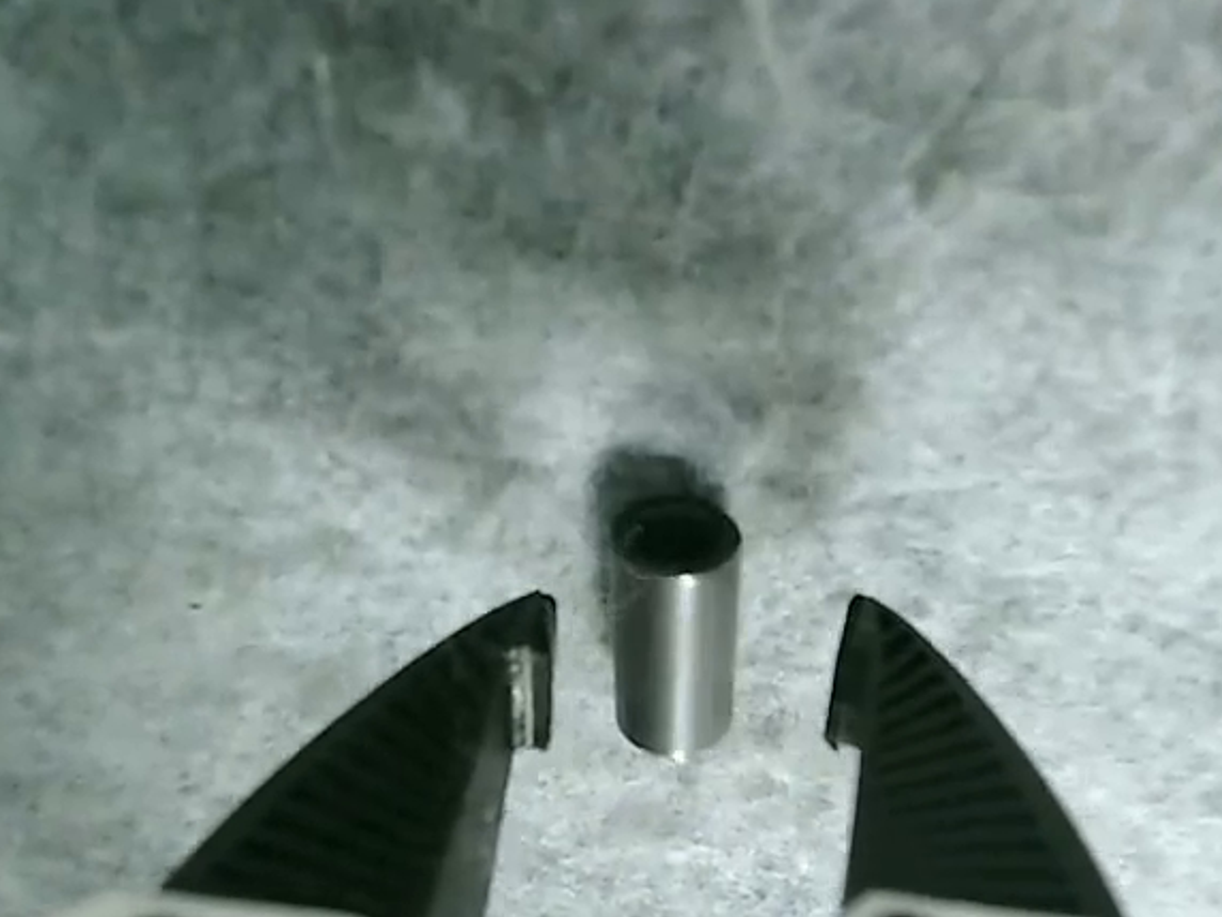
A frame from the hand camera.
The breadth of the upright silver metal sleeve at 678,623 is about 0.7in.
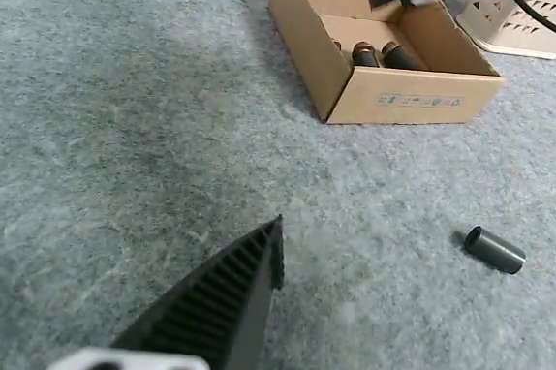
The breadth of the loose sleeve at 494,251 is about 0.7in.
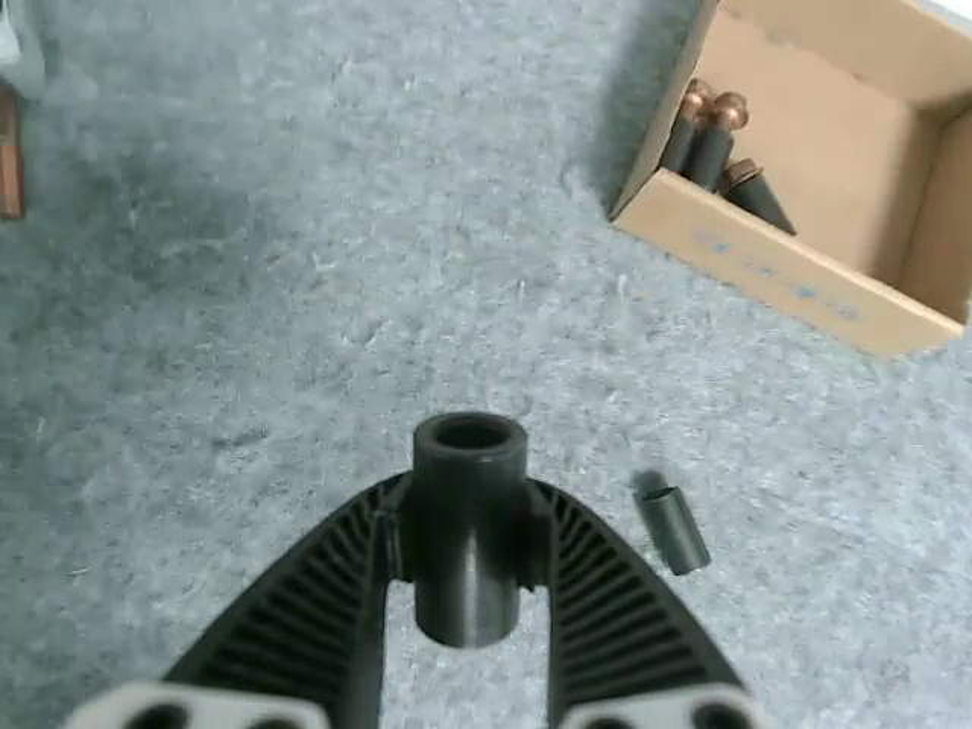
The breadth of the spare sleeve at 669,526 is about 0.8in.
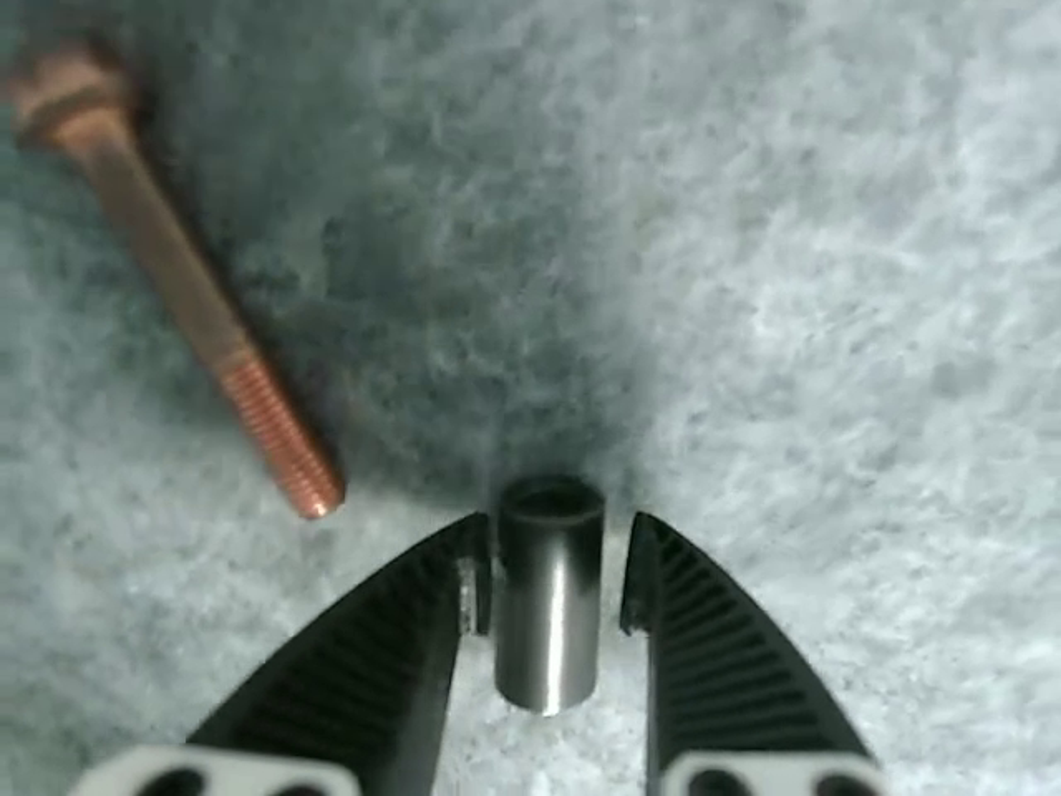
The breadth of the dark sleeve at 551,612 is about 0.6in.
